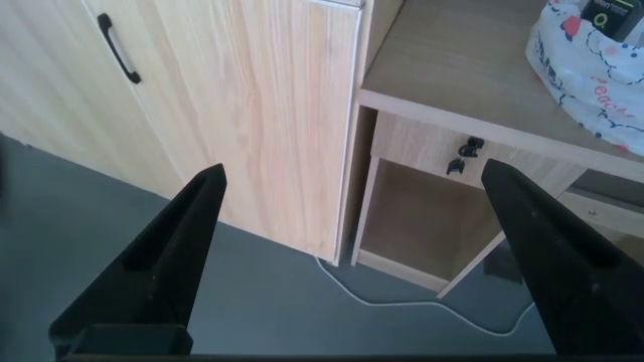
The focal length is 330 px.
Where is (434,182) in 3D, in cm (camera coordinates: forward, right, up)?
(107.6, 35.2, 3.8)

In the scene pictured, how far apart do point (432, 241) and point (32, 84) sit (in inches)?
42.88

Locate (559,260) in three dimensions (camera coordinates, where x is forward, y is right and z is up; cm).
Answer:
(8.8, 6.2, -1.7)

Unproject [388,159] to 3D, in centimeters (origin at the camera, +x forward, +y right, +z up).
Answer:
(56.8, 10.9, 5.9)

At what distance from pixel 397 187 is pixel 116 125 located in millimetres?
791

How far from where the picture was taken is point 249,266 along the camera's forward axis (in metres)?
1.046

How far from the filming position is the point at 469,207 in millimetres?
943

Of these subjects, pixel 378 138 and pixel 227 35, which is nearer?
pixel 227 35

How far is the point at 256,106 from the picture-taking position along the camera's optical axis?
21.69 inches

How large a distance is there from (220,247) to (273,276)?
198 millimetres

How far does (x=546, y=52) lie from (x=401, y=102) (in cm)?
18.9

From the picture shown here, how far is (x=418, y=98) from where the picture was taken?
1.478 ft

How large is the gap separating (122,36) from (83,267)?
2.655 feet

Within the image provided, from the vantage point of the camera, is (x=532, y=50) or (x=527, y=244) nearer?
(x=527, y=244)

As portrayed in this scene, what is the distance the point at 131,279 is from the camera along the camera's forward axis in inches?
3.13

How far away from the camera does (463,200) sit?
1033 mm

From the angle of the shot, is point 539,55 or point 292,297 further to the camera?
point 292,297

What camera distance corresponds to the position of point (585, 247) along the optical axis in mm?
90

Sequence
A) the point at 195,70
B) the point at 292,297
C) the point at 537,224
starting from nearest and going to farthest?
the point at 537,224 < the point at 195,70 < the point at 292,297

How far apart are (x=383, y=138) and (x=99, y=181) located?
113.9cm

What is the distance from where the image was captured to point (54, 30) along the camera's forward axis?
0.577 metres

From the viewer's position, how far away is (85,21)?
533 millimetres

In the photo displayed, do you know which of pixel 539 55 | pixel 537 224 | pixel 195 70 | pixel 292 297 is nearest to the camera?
pixel 537 224
